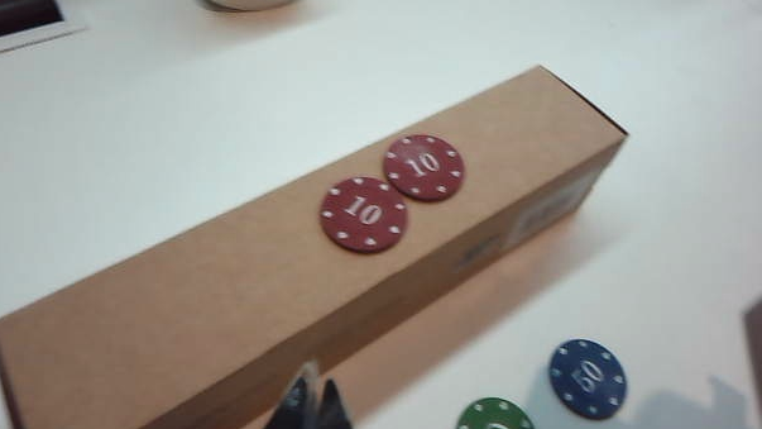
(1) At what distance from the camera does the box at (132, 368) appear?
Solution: 20.2 cm
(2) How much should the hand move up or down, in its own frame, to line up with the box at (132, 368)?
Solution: down 7.8 cm
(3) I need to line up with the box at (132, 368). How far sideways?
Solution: left 7.4 cm
